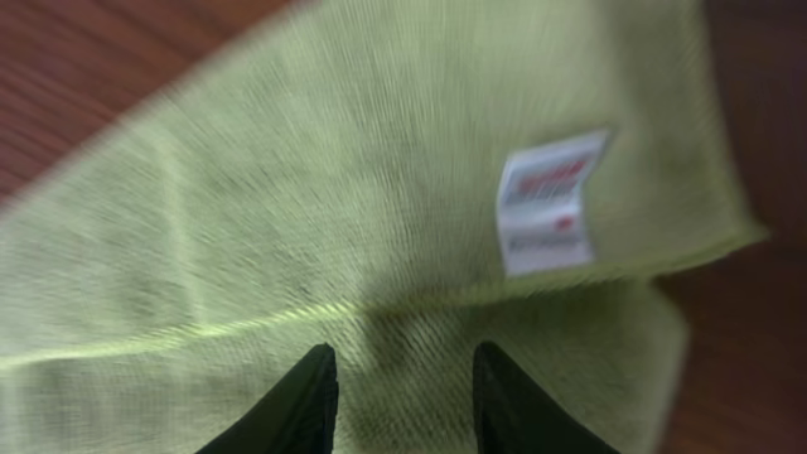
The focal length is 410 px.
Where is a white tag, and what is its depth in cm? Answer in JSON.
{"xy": [550, 201], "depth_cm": 12.4}
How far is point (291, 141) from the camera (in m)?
0.135
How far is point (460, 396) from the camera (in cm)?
11.9
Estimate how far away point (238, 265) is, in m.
0.134
